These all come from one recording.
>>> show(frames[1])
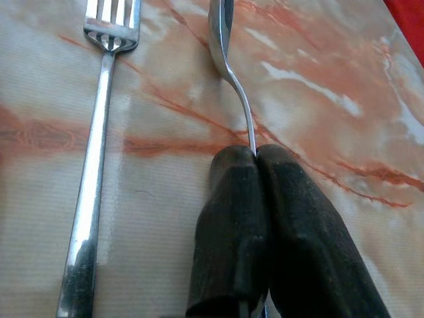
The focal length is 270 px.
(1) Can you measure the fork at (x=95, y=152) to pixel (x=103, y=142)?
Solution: 0.5 centimetres
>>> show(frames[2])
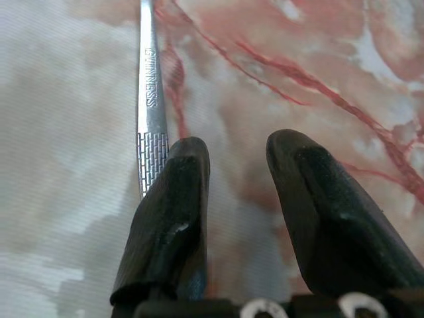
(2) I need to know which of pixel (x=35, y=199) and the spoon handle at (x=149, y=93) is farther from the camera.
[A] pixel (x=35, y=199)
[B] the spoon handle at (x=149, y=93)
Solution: B
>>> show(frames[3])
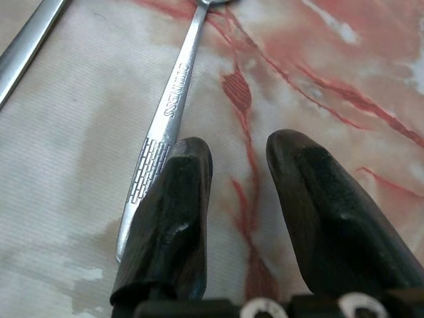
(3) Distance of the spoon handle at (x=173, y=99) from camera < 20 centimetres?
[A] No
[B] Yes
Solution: B
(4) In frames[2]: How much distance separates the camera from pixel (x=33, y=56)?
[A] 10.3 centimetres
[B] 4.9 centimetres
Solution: A
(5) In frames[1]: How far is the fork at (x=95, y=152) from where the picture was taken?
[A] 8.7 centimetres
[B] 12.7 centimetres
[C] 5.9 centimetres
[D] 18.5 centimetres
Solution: A
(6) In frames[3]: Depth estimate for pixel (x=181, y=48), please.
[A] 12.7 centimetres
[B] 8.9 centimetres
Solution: A
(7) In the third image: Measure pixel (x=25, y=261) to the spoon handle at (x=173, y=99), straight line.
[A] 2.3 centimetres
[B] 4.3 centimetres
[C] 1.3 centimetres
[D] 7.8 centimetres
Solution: D
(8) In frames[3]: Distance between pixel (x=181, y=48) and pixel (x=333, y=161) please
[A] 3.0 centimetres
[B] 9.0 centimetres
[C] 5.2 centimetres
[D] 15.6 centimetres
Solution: B
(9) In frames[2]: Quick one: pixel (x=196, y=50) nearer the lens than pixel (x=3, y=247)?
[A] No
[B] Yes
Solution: A
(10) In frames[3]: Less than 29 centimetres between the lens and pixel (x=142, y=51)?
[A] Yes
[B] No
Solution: A
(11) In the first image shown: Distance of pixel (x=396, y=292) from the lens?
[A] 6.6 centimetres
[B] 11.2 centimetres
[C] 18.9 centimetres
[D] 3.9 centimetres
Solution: B
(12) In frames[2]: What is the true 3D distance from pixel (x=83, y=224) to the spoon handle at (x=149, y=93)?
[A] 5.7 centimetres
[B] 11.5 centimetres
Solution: A
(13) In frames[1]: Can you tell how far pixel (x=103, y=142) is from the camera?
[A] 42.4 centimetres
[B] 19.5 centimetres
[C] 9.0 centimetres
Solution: C
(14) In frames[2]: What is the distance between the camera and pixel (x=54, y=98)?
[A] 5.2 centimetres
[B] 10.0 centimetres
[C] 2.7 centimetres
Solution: B
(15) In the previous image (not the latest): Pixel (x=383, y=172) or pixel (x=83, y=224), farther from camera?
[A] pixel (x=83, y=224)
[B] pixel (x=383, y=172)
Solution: B
